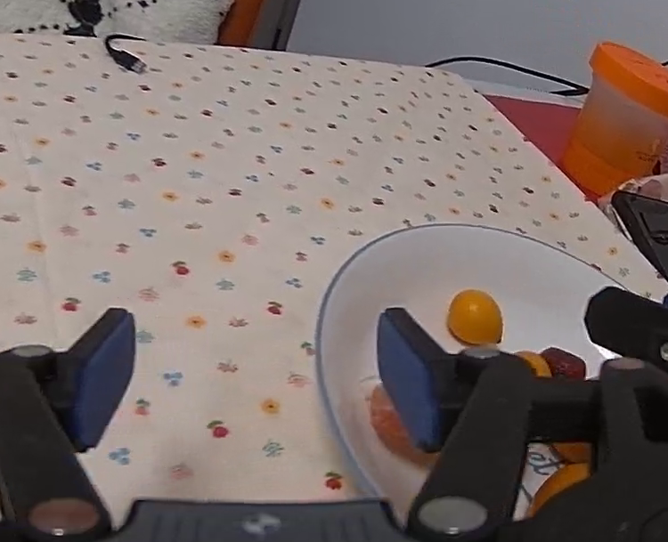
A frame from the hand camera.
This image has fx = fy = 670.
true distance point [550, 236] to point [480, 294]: 15 cm.
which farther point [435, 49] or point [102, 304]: Point [435, 49].
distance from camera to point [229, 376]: 26 cm.
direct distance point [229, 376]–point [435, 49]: 123 cm.
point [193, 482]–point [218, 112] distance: 27 cm.
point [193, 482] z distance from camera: 22 cm.
